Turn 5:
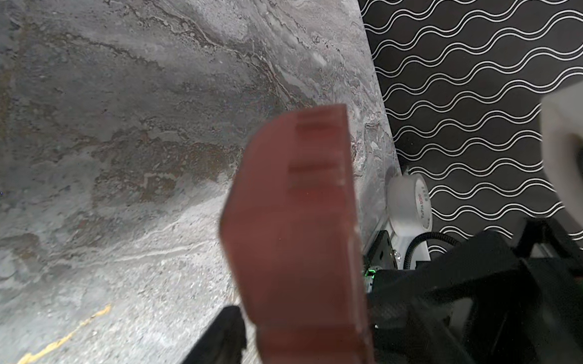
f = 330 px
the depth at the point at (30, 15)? 172 millimetres
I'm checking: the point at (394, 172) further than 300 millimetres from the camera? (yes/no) Yes
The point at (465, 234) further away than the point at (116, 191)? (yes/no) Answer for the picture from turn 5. Yes
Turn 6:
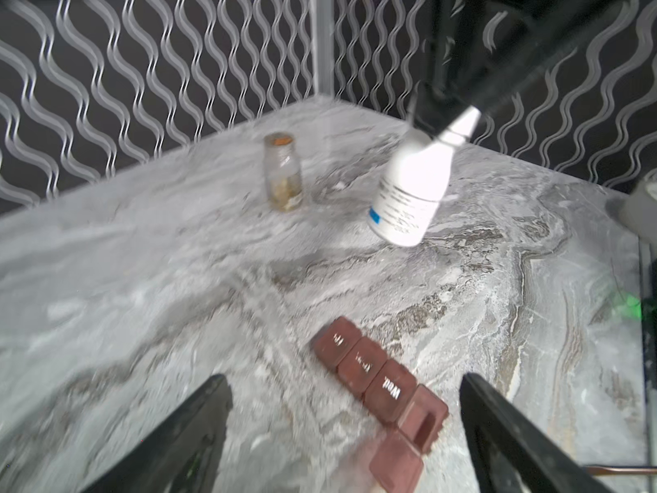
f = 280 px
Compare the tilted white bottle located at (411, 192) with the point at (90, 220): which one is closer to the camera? The tilted white bottle located at (411, 192)
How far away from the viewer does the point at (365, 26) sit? 621 millimetres
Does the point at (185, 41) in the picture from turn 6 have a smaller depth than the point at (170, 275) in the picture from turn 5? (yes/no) No
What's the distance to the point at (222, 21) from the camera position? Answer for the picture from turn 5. 278 millimetres
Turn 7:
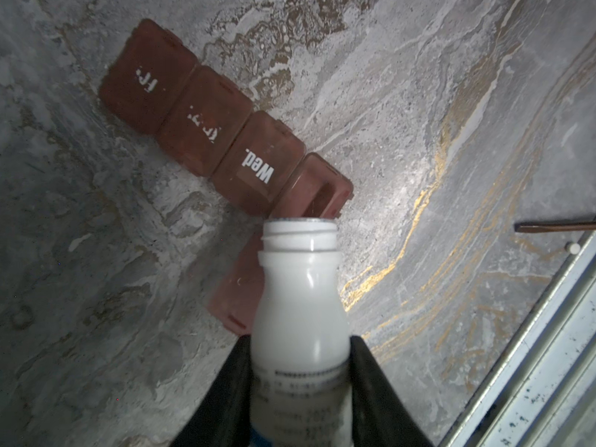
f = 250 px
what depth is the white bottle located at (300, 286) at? 77 millimetres
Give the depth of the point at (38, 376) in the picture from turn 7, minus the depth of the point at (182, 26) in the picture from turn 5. -98 millimetres
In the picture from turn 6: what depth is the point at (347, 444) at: 219 millimetres
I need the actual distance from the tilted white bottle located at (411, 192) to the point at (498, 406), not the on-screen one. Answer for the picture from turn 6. 89 millimetres
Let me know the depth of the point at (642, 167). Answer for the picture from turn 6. 427 millimetres
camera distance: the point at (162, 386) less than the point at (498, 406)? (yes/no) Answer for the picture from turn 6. No
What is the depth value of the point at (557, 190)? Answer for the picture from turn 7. 141 millimetres
